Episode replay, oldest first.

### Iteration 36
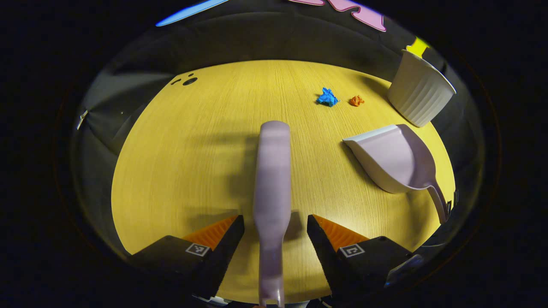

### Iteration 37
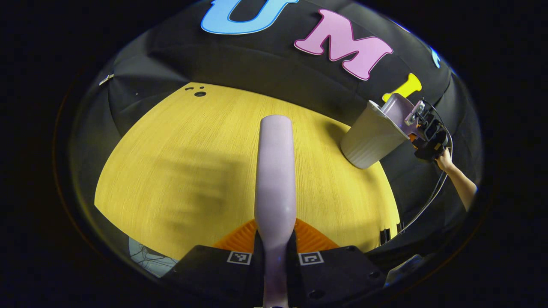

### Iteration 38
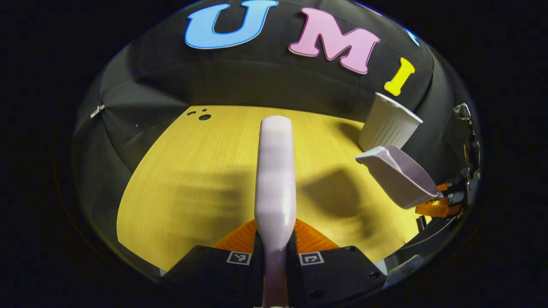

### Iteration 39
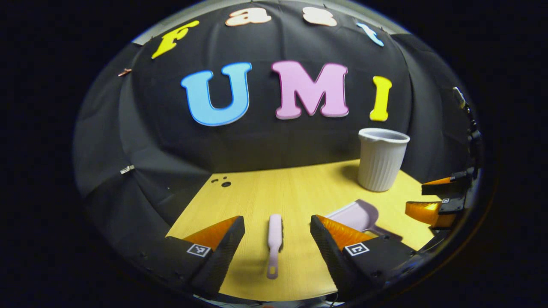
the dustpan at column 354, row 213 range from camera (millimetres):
346
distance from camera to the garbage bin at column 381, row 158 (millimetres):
368
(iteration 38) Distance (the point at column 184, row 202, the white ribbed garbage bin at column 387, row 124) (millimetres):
605
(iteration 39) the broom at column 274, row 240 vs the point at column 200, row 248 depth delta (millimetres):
205
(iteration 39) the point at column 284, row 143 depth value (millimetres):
656
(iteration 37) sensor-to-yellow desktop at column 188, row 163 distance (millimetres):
272
